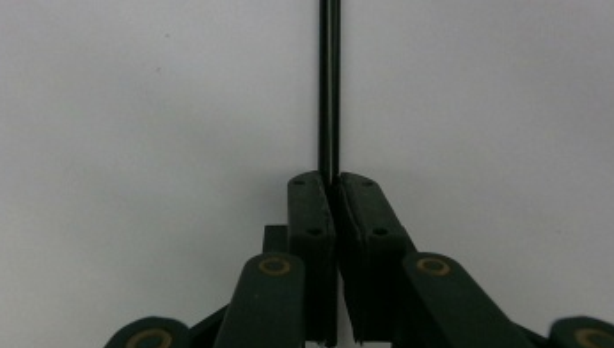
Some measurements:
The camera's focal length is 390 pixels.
**Question:** Can you tell how far the thin black brush located at (329, 75) is from the camera?
1. 47.7 centimeters
2. 22.8 centimeters
3. 10.9 centimeters
4. 99.9 centimeters
**Answer:** 3.

**Question:** Of the two, the spot at (318, 279) and the spot at (162, 59), which one is farther back?
1. the spot at (162, 59)
2. the spot at (318, 279)
**Answer:** 1.

**Question:** please estimate depth for the spot at (57, 205)
1. 4.7 centimeters
2. 7.1 centimeters
3. 10.8 centimeters
4. 16.4 centimeters
**Answer:** 3.

**Question:** Camera distance of the spot at (568, 20)?
1. 11.1 centimeters
2. 6.2 centimeters
3. 19.8 centimeters
**Answer:** 1.

